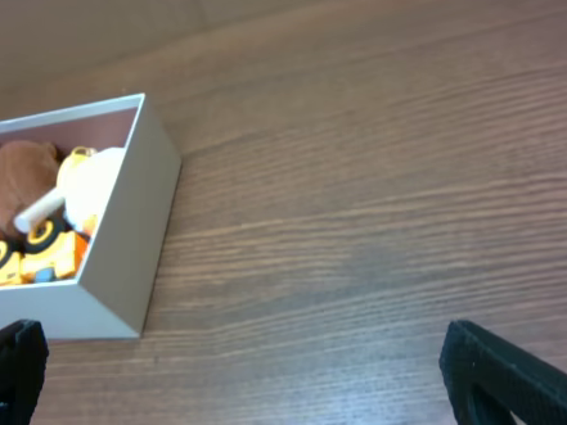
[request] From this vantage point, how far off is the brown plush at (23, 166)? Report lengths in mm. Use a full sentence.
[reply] The distance between the lens and the brown plush at (23, 166) is 378 millimeters.
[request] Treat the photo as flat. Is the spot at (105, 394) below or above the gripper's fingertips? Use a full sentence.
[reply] The spot at (105, 394) appears below the gripper's fingertips in the photo.
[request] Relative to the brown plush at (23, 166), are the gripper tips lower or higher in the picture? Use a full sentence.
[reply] The gripper tips are lower in the picture.
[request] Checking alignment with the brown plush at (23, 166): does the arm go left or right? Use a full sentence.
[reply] Relative to my fingers, the brown plush at (23, 166) is on my left.
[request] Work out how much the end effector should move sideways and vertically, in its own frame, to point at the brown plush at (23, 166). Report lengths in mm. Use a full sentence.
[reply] The in-plane displacement from the gripper axis to the brown plush at (23, 166) amounts to 197 millimeters to the left and 64 millimeters down.
